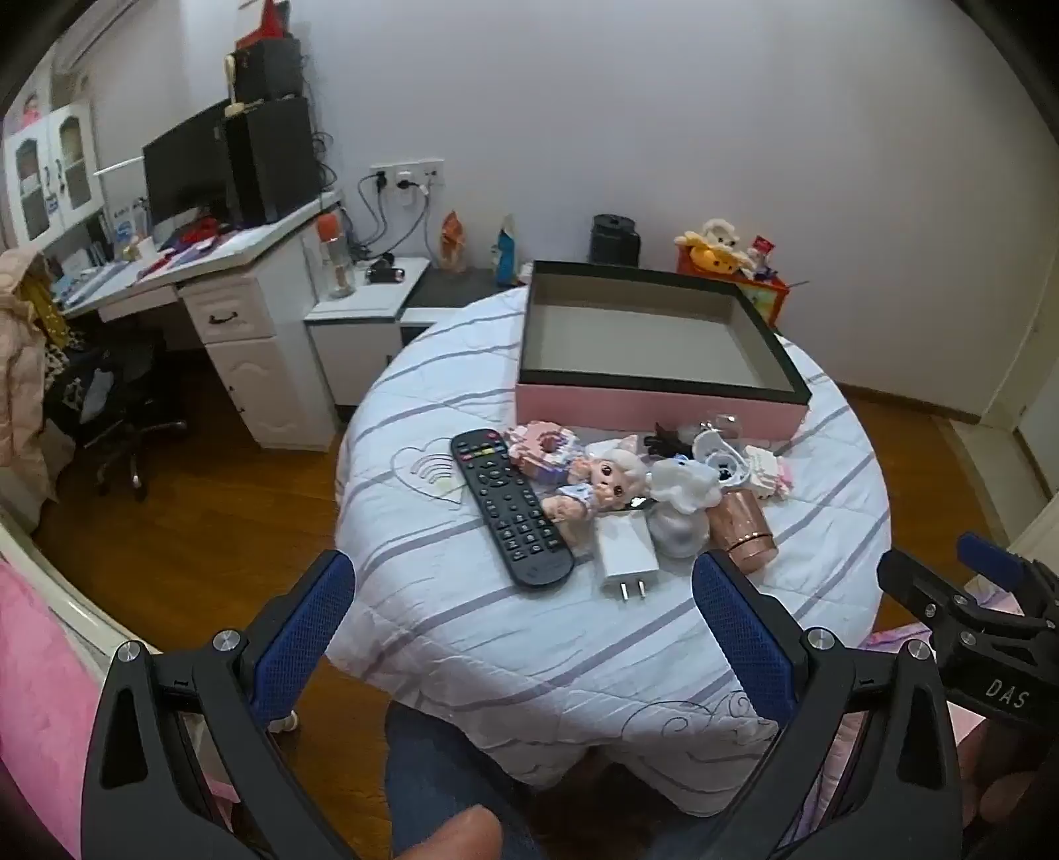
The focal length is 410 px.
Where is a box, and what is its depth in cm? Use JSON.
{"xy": [623, 347], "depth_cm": 44.3}
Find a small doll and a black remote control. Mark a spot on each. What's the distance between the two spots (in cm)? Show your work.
Small doll: pixel (604, 479), depth ≈ 27.1 cm
Black remote control: pixel (535, 554), depth ≈ 26.2 cm
Gap in the image plane ≈ 6.8 cm
Depth gap = 27.1 - 26.2 = 0.9 cm
Distance = sqrt(gap in the image plane^2 + depth gap^2) = sqrt(6.8^2 + 0.9^2) = 6.9 cm
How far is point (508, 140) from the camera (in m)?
0.988
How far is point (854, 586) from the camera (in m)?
0.234
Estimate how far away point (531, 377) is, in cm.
32.8
